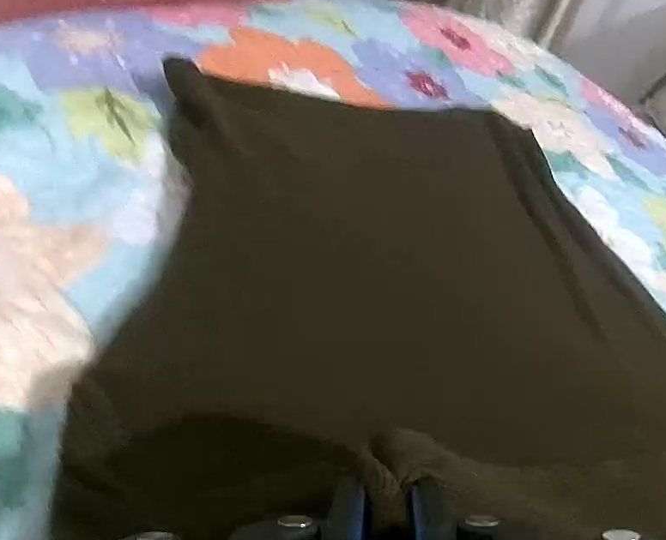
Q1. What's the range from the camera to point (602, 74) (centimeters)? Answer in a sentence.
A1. From where the picture was taken, point (602, 74) is about 144.7 centimeters away.

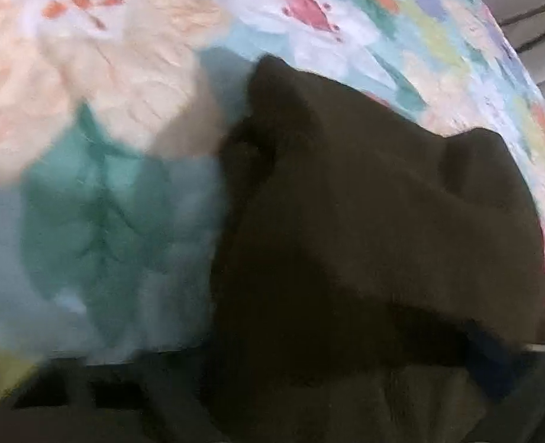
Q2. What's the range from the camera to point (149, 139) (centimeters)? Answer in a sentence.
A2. From where the picture was taken, point (149, 139) is about 15.6 centimeters away.

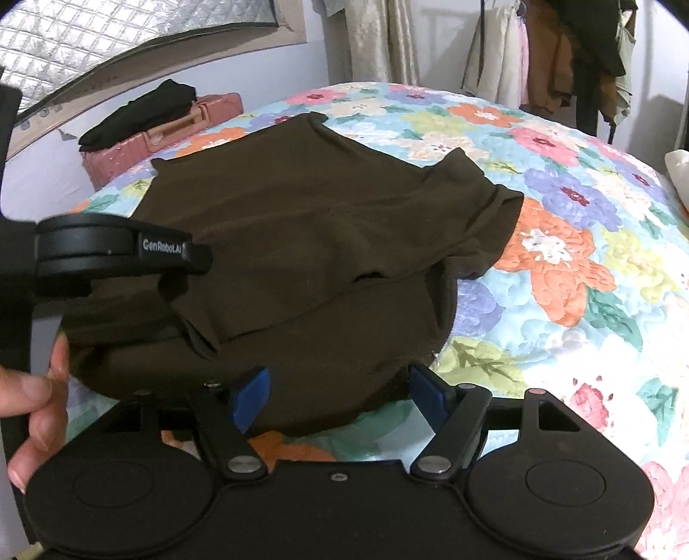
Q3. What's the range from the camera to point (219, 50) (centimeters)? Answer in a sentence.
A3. From where the picture was taken, point (219, 50) is about 81.1 centimeters away.

